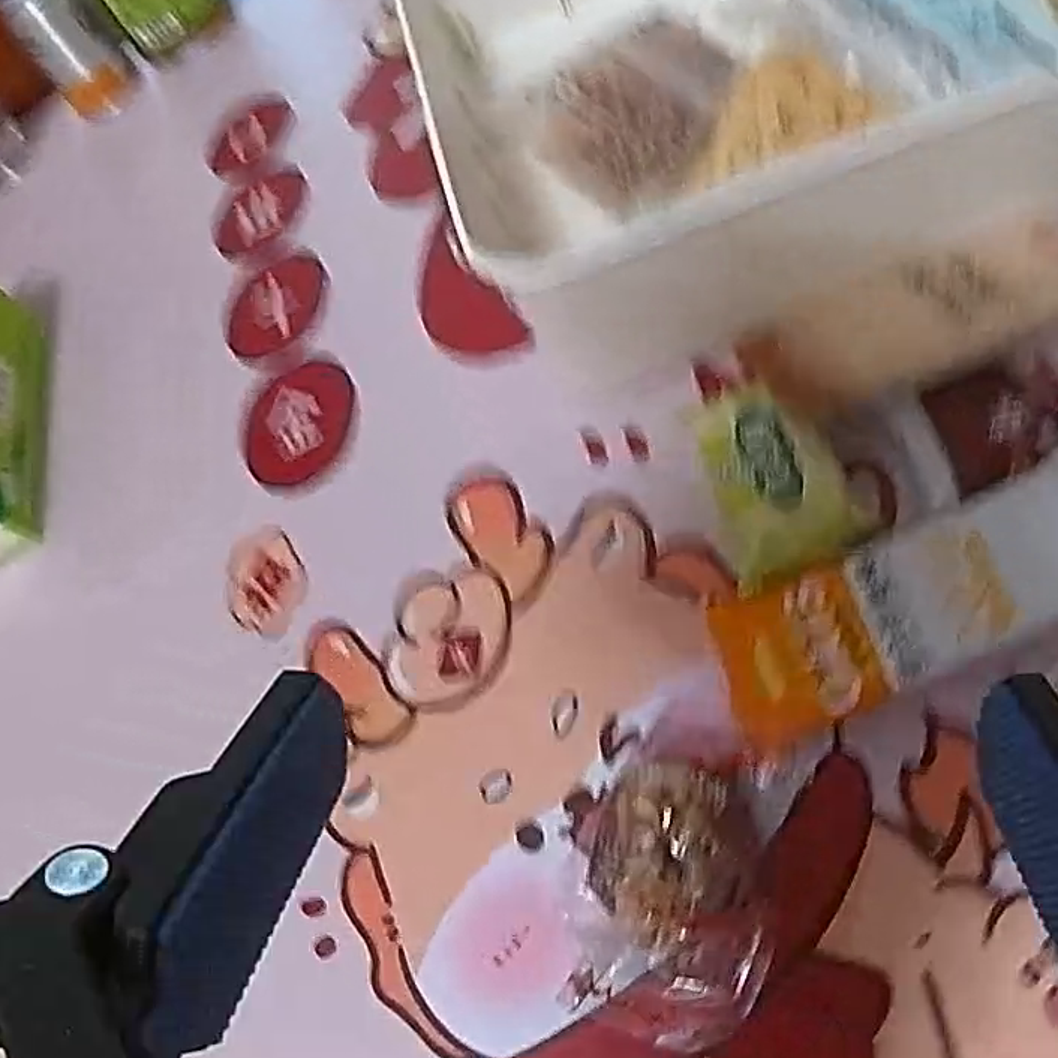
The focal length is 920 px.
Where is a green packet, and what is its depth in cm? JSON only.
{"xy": [777, 477], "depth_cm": 28.0}
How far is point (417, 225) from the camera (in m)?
0.387
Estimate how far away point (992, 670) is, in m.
0.254
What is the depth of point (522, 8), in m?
0.418
